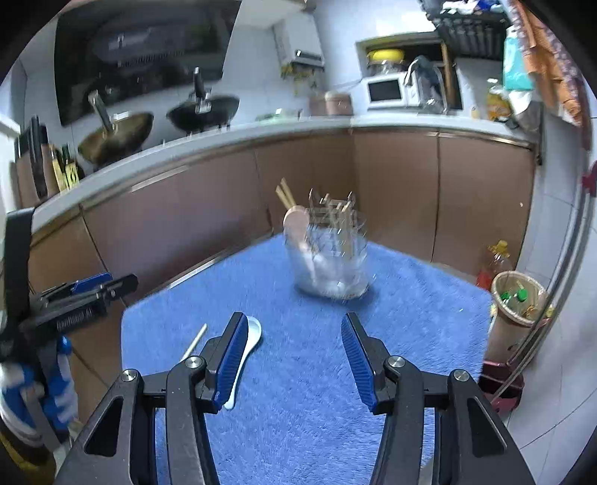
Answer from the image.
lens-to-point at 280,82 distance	1225 mm
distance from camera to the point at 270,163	749 mm
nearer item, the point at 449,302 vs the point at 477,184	the point at 449,302
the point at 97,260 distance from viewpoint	436 mm
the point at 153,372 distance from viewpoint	296 mm
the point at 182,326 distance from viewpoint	392 mm
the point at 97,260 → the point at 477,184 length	1331 mm
